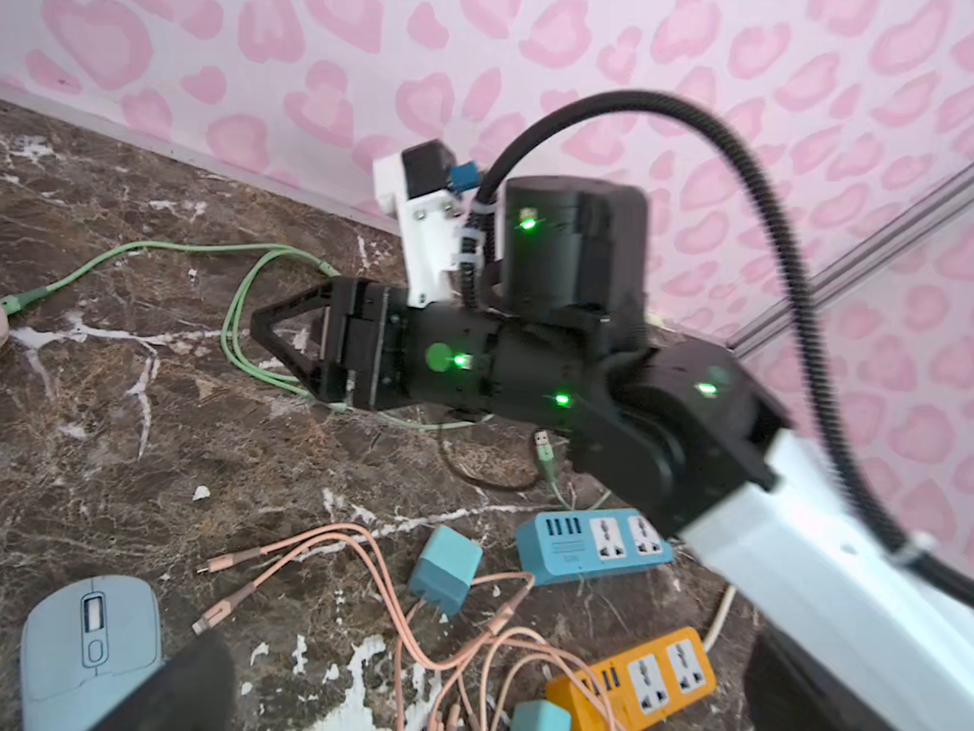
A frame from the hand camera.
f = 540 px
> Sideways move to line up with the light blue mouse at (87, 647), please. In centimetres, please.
Around 19.8 cm left.
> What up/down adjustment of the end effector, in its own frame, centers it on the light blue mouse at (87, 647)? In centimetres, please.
Shift 15.4 cm down.
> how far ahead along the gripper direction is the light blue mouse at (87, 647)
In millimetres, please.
About 113 mm, forward only.
